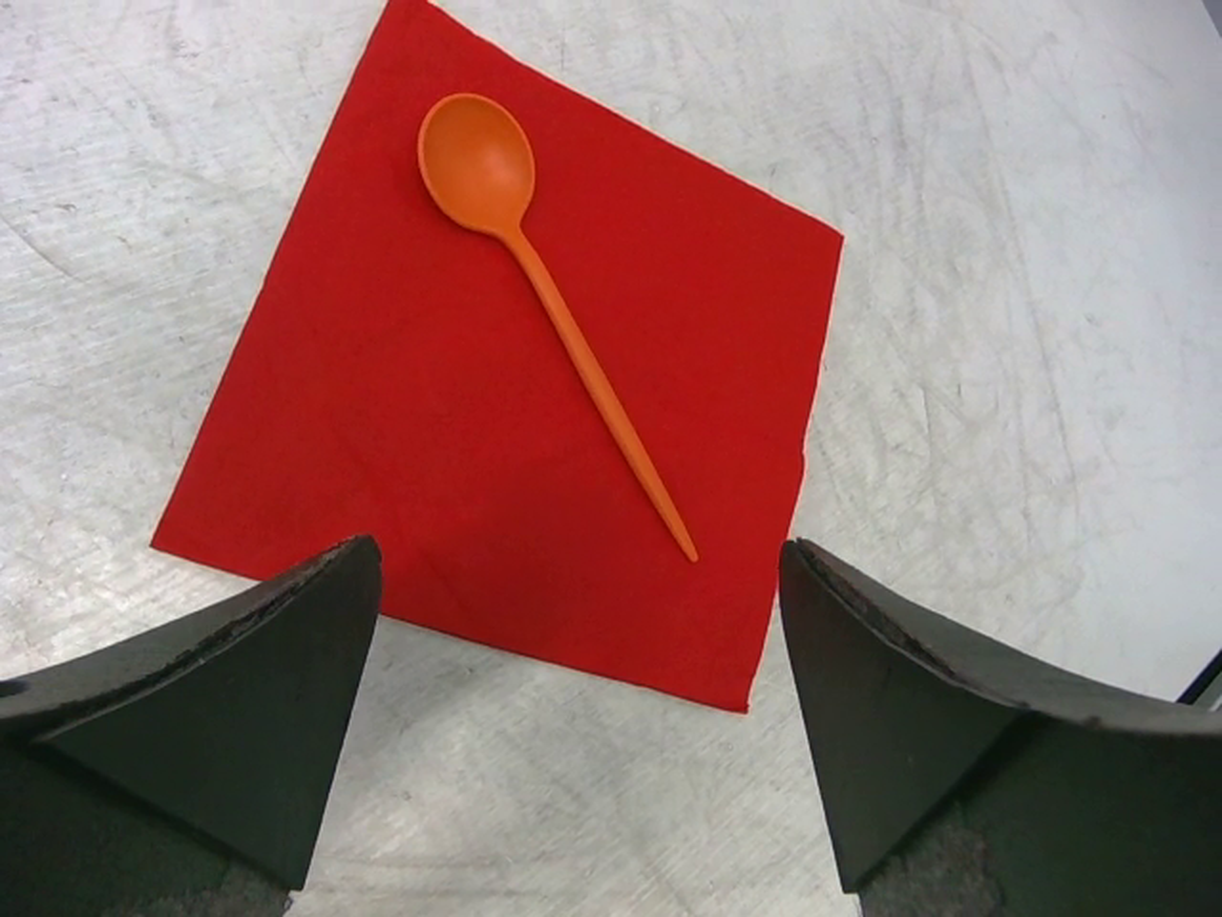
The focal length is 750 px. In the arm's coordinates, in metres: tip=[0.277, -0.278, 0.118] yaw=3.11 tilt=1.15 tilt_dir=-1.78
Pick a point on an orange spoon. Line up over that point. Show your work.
Orange spoon: at (478, 161)
Spot straight below the gripper: (476, 585)
Offset right in the image ≈ -0.010 m
Offset up in the image ≈ 0.142 m
Image right, in the arm's axes = (cos(yaw), sin(yaw)) = (cos(3.11), sin(3.11)) = (-1.000, 0.032)
Image up, in the arm's axes = (-sin(yaw), cos(yaw)) = (-0.032, -1.000)
Move = offset right × image right + offset up × image up = -0.010 × (-1.000, 0.032) + 0.142 × (-0.032, -1.000) = (0.005, -0.142) m
Target = tip + move = (0.277, -0.278) + (0.005, -0.142) = (0.282, -0.420) m
Distance to move = √(0.005² + (-0.142)²) = 0.142 m
Lined up already (within 0.02 m)? 0.142 ≥ 0.02, so no
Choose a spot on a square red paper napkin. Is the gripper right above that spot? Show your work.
Square red paper napkin: at (401, 400)
Spot straight below the gripper: (476, 585)
Offset right in the image ≈ -0.027 m
Offset up in the image ≈ 0.058 m
Image right, in the arm's axes = (cos(yaw), sin(yaw)) = (cos(3.11), sin(3.11)) = (-1.000, 0.032)
Image up, in the arm's axes = (-sin(yaw), cos(yaw)) = (-0.032, -1.000)
Move = offset right × image right + offset up × image up = -0.027 × (-1.000, 0.032) + 0.058 × (-0.032, -1.000) = (0.025, -0.059) m
Target = tip + move = (0.277, -0.278) + (0.025, -0.059) = (0.302, -0.337) m
Distance to move = √(0.025² + (-0.059)²) = 0.064 m
Lined up (within 0.02 m)? 0.064 ≥ 0.02, so no
